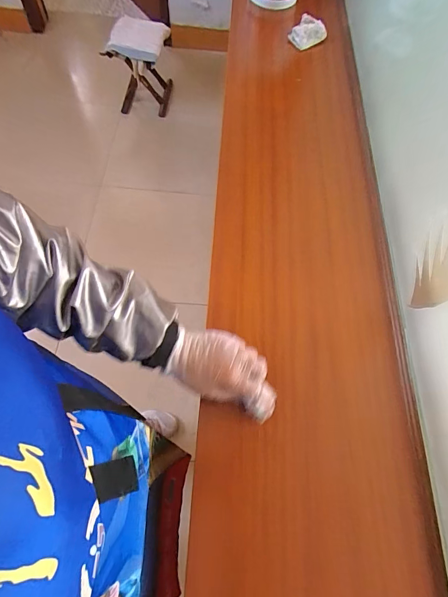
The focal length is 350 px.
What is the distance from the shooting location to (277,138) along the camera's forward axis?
2.328 feet

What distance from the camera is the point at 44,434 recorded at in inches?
8.39

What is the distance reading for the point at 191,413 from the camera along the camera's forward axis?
1.29m

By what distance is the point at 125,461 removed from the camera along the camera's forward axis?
0.33m

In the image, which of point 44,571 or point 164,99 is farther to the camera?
point 164,99

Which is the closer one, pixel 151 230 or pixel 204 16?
pixel 151 230

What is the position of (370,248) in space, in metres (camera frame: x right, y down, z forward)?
(0.256, -0.086, 0.607)

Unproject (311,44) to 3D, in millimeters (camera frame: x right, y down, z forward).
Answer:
(233, -677, 948)

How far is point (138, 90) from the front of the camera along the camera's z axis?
6.109ft

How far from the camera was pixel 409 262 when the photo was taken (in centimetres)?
53.7

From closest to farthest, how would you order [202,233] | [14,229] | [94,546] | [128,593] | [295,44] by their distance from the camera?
[94,546] → [14,229] → [128,593] → [295,44] → [202,233]

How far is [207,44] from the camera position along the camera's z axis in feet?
7.13

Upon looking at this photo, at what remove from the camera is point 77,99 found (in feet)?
6.63

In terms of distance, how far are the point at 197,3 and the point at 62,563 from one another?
260.6cm

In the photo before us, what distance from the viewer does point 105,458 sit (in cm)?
32.0

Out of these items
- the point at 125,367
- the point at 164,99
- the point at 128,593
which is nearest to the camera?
the point at 128,593

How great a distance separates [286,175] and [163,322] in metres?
0.43

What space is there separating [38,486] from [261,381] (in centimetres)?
30.6

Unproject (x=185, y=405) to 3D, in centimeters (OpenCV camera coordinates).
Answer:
(-14.4, 40.5, 128.6)

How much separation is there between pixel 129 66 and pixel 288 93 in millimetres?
1193

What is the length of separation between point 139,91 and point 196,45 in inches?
24.15

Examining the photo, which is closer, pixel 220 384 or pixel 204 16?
pixel 220 384

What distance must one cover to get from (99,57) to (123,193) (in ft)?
2.08
